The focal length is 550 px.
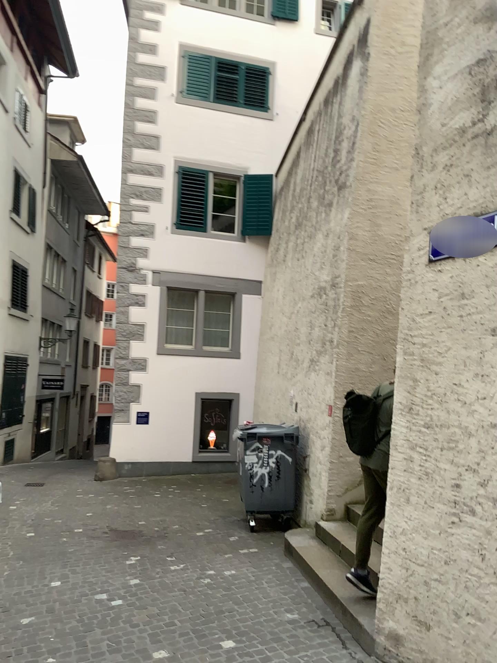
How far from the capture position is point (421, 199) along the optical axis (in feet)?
12.3

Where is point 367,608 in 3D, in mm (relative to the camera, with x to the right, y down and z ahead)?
(852, 2014, 3994)

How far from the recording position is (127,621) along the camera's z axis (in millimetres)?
4242

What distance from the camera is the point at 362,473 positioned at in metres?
4.39

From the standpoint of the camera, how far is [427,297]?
3.60m

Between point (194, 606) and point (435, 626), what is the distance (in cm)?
206

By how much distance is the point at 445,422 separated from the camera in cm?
331

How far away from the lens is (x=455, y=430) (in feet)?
10.6

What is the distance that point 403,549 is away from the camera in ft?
11.4

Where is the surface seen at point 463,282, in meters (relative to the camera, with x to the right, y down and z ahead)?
(1.28, -0.28, 3.32)

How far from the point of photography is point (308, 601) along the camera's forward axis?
4.48 metres

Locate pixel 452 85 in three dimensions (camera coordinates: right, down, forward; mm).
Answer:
(1329, -1594, 3613)

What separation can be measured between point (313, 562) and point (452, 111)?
3695 millimetres

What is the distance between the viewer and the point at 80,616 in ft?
14.3
